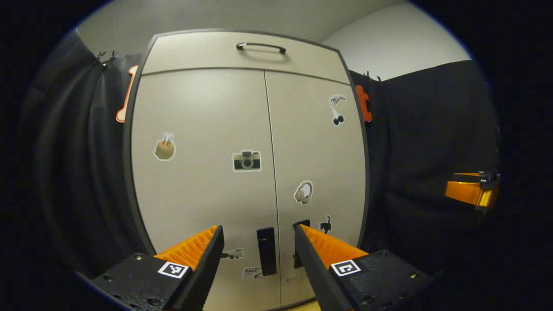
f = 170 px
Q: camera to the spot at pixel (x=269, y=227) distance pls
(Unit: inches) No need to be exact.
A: The camera is 10 inches from the spot at pixel (x=269, y=227).
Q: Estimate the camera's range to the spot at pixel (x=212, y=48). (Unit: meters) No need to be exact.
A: About 0.25 meters.
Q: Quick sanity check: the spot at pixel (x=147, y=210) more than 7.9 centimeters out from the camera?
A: Yes.
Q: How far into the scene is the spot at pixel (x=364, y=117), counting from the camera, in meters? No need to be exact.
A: Roughly 0.88 meters from the viewpoint.
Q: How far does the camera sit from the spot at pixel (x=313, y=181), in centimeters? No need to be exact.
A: That's 31 centimeters.
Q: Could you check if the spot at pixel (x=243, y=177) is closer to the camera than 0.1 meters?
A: No.
